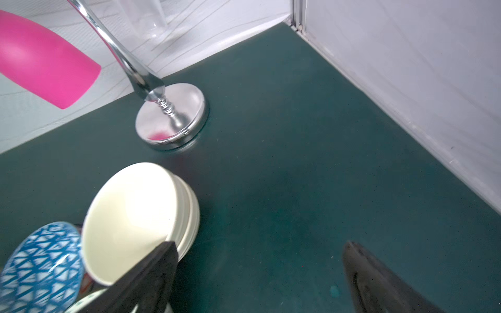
Give the fingertip-relative position of the blue bowl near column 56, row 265, gripper frame. [millimeters]
Left by 225 millimetres; down by 107 millimetres; forward by 61 millimetres.
